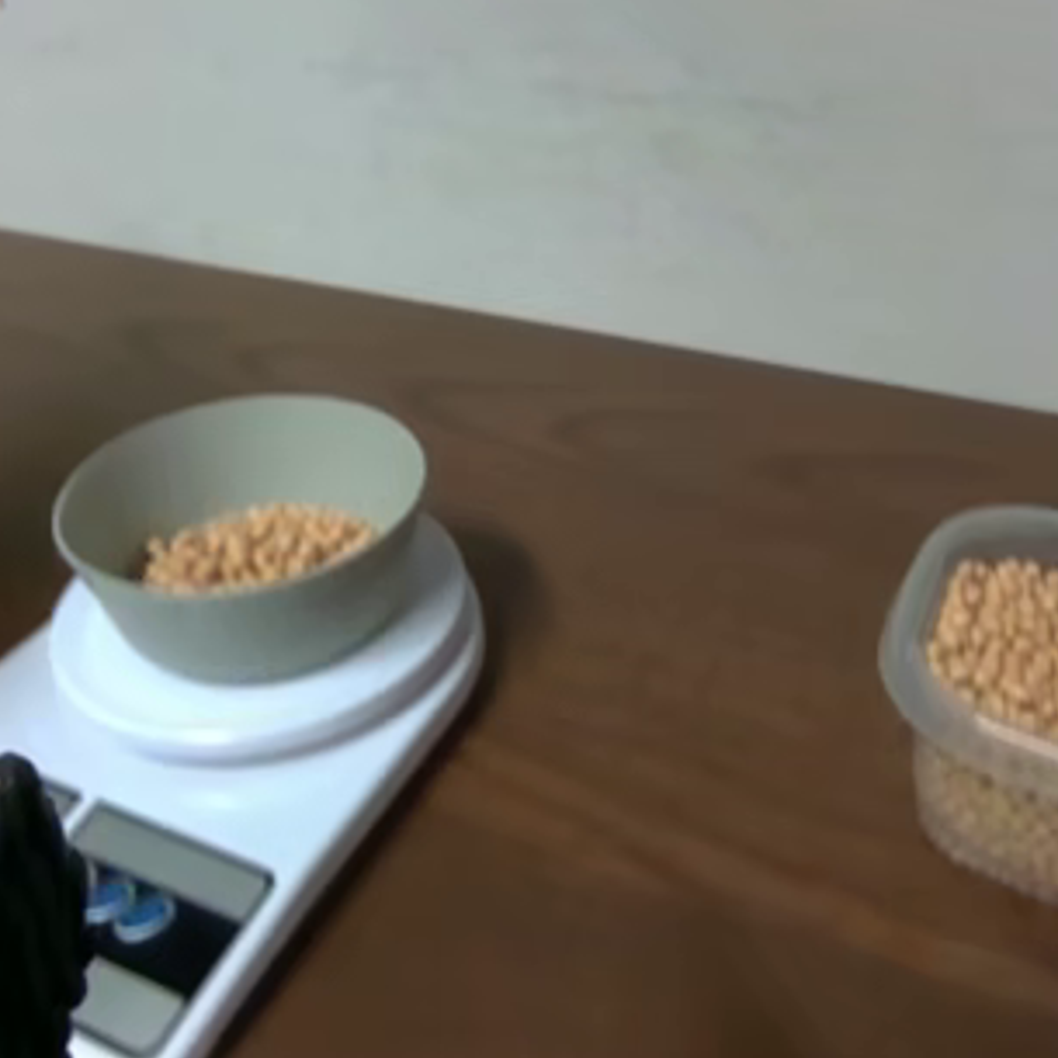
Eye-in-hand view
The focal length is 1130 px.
Q1. For horizontal centring in the photo, must the scale seen at x=216, y=782 travel left or right?
A1. Right.

Q2. Robot gripper fingers open to 60 mm: is the bowl seen at x=272, y=449 narrow enough to fit between them? (Y/N)
A2. N.

Q3. To bring the bowl seen at x=272, y=449 over to the scale seen at x=216, y=782, does the robot need to move it down or up in the image?
A3. Down.

